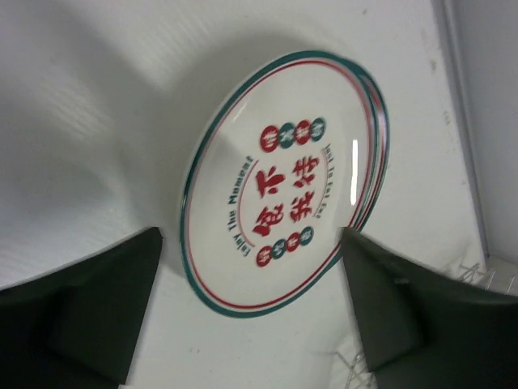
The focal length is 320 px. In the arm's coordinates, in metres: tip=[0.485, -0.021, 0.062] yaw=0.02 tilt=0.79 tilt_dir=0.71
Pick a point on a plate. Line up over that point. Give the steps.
Plate: pixel (290, 150)
Spot straight below the gripper: (206, 205)
Error right in the picture: about 0.064 m
Error up in the picture: about 0.021 m
Picture right, in the arm's axes = (cos(yaw), sin(yaw)) = (cos(0.02), sin(0.02)) = (1.000, 0.020)
Picture up, in the arm's axes = (-sin(yaw), cos(yaw)) = (-0.020, 1.000)
Move = error right * picture right + error up * picture up = 0.064 * (1.000, 0.020) + 0.021 * (-0.020, 1.000) = (0.064, 0.022) m
Target = tip + move = (0.485, -0.021) + (0.064, 0.022) = (0.549, 0.001) m
Distance to move = sqrt(0.064^2 + 0.022^2) = 0.068 m
Lined up before moving (within 0.02 m)? 0.068 >= 0.02, so no
